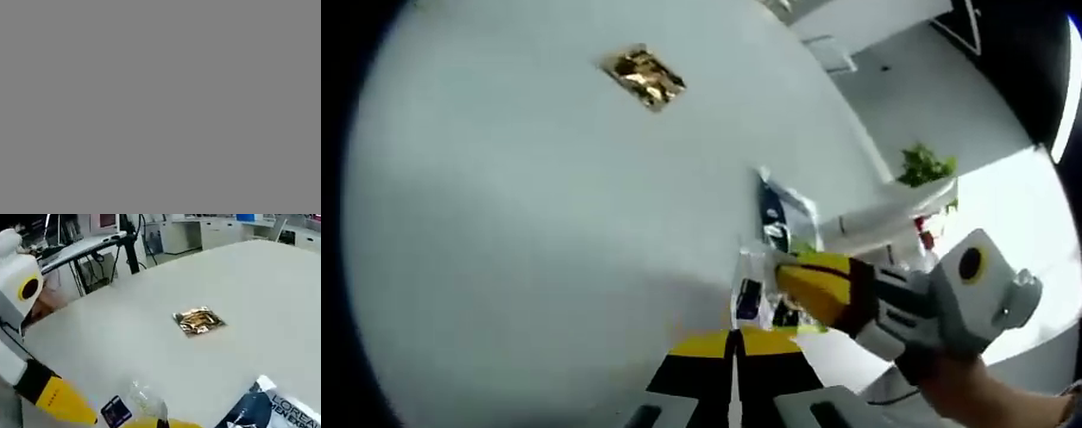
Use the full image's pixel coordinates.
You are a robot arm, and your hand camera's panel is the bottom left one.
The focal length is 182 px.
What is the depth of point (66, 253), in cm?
44.0
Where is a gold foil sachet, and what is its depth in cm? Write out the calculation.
Position in the image: (198, 320)
Endpoints: (178, 326), (218, 316)
Size in the image = √((218 − 178)² + (326 − 316)²) = 41 px
Real size ≈ 6.7 cm
Distance = focal length × real size ÷ size in the image = 182 × 6.7 ÷ 41 = 29.7 cm
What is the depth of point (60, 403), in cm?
10.9
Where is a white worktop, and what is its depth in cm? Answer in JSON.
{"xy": [305, 304], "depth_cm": 27.0}
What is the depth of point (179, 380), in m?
0.198
